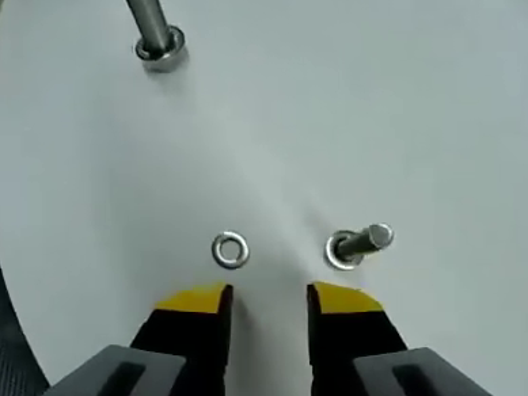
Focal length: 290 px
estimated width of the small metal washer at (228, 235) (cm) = 1.9
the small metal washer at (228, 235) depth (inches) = 5.7
